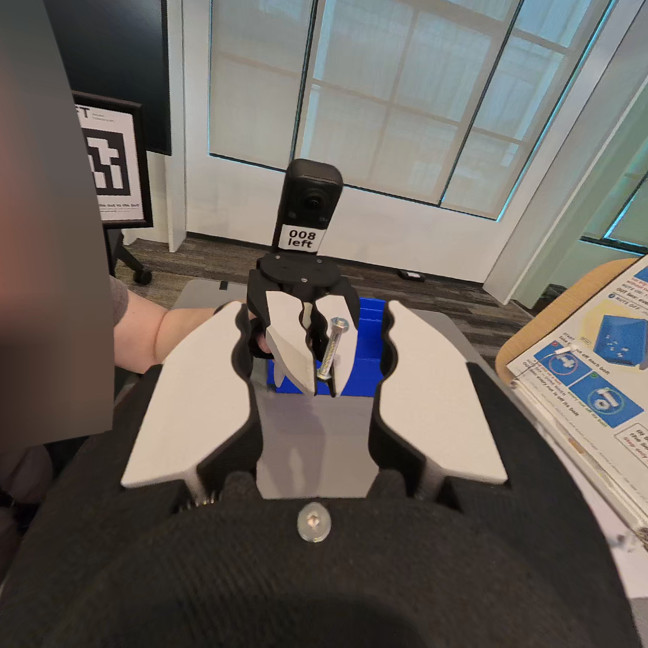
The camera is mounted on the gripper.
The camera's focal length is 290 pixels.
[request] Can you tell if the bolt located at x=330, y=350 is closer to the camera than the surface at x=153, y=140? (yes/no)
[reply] yes
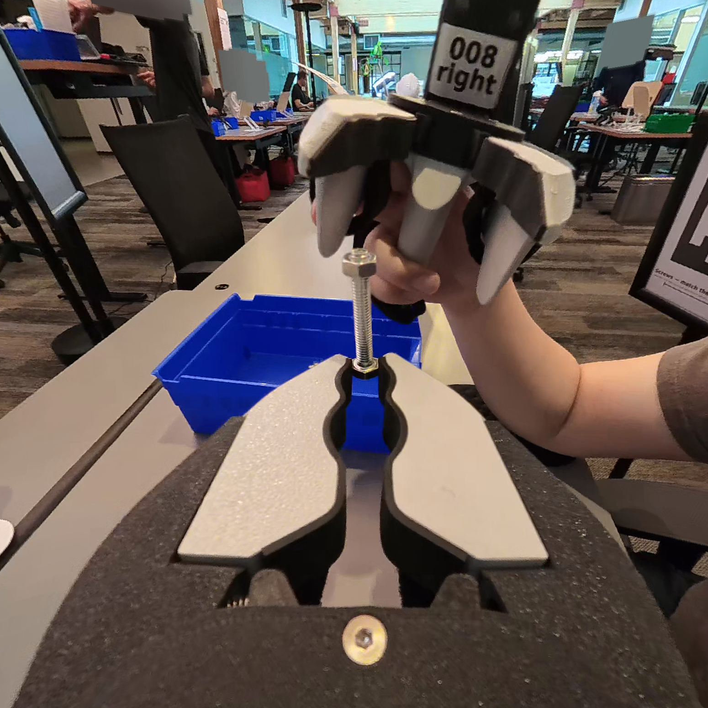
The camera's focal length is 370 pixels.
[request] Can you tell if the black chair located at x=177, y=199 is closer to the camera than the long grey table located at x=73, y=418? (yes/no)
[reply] no
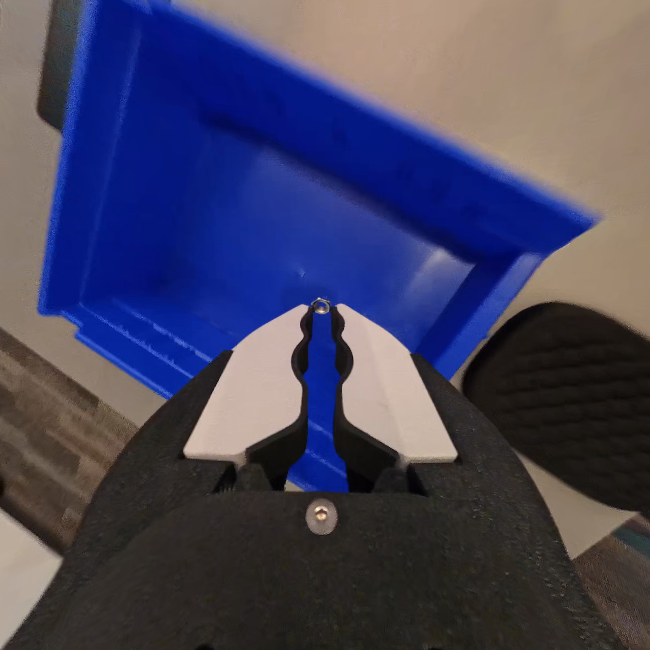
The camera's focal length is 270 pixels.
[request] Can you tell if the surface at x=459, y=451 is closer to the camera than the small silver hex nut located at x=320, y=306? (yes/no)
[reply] yes
